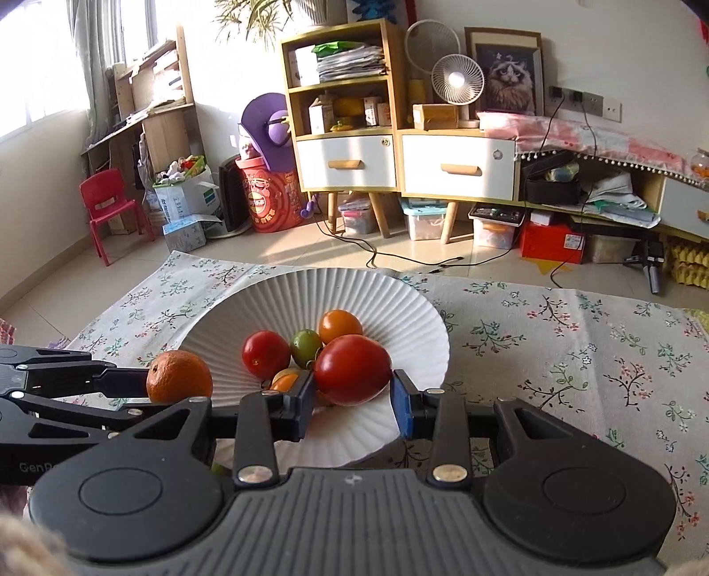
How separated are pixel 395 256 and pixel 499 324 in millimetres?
826

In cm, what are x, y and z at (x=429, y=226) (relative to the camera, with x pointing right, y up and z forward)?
(27.1, 26.0, 110.9)

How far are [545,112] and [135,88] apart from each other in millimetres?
2396

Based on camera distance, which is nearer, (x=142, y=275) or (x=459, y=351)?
(x=459, y=351)

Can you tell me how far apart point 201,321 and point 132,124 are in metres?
1.668

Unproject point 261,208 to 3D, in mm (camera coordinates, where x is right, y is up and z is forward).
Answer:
(-380, 390, 1315)

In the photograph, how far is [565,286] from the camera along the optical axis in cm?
83.1

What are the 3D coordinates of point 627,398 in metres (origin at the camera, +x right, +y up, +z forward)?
(0.213, -0.075, 0.179)

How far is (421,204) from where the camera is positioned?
109.4 cm

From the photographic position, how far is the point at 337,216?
1247 millimetres

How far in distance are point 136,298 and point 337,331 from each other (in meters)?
0.335

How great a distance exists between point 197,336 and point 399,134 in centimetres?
90.2

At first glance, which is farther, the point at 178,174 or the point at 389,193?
the point at 178,174

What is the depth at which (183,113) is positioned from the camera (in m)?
1.424

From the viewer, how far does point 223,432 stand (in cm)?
8.4

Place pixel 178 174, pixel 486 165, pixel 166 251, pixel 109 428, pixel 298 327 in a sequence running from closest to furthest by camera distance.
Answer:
pixel 109 428 → pixel 298 327 → pixel 486 165 → pixel 178 174 → pixel 166 251

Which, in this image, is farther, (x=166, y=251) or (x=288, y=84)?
(x=166, y=251)

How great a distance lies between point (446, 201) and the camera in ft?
3.462

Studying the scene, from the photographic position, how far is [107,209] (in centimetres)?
148.2

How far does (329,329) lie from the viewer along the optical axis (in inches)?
9.84

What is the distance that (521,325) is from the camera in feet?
0.881

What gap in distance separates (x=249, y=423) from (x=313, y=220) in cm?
138.9

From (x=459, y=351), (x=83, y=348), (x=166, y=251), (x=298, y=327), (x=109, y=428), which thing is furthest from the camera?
(x=166, y=251)
